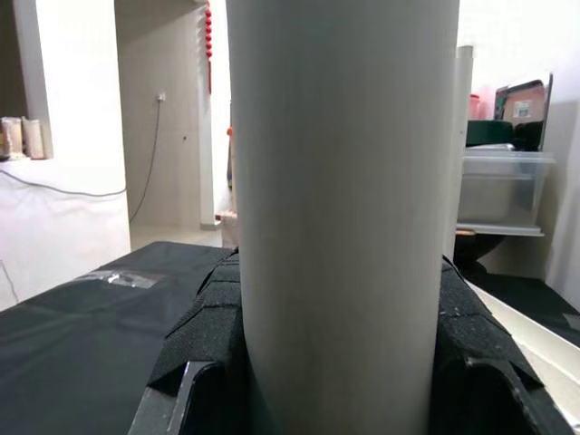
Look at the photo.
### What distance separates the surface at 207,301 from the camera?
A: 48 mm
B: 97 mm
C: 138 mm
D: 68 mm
D

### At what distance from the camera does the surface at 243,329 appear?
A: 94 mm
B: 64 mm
B

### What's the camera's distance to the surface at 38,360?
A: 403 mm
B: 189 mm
A

